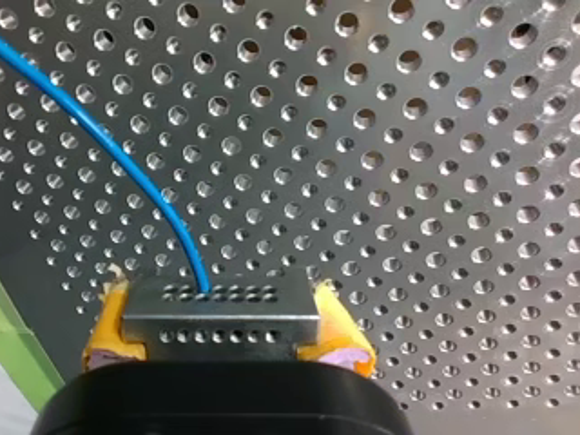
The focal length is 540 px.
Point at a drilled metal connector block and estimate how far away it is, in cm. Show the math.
Location: (241, 321)
Endpoints: (124, 317), (318, 317)
Size in the image = 318 - 124 = 194 px
Real size ≈ 4.0 cm
Depth = focal length × real size / size in the image = 540 × 4.0 / 194 = 11.1 cm
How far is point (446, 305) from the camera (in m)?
0.281
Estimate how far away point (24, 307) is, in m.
0.358
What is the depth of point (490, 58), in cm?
20.8
